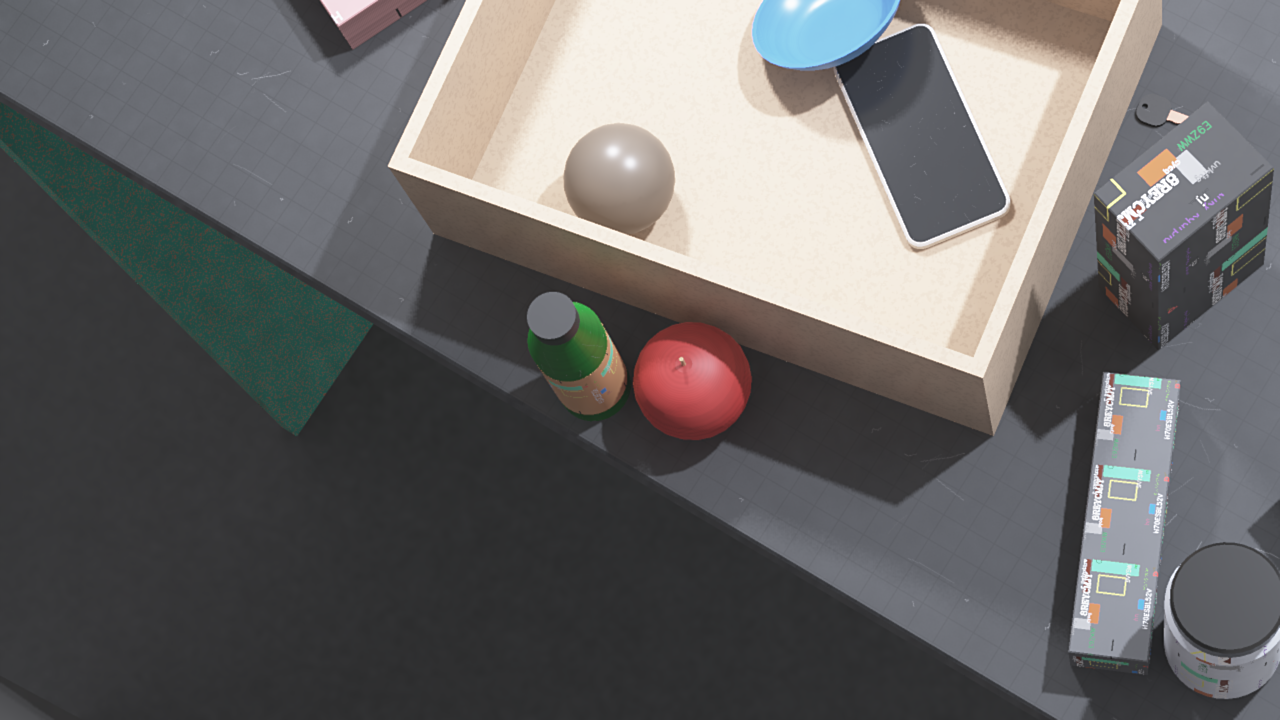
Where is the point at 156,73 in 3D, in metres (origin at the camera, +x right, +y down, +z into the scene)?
(-0.336, -0.199, 1.956)

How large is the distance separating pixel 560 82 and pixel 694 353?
250 millimetres

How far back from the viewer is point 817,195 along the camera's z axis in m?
1.840

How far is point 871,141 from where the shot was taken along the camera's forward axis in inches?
72.28

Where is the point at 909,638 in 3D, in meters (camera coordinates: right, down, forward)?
(0.168, 0.174, 1.752)

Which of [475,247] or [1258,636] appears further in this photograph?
[475,247]

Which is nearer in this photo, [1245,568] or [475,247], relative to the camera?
[1245,568]

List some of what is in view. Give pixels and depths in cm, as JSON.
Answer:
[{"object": "box", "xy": [1124, 523], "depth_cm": 170.0}, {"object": "phone", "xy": [922, 137], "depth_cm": 183.1}]

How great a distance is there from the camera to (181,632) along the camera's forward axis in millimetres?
2787

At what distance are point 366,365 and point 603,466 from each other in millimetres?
271

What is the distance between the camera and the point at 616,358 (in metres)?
1.774

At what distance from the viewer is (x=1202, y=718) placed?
169.4 cm

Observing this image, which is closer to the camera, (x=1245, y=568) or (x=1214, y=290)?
(x=1245, y=568)

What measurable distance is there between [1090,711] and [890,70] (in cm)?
44.2

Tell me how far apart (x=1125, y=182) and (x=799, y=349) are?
9.70 inches

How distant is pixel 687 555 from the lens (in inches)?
107.20

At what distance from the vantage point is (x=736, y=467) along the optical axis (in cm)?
179.4

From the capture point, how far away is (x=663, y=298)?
1.792 m
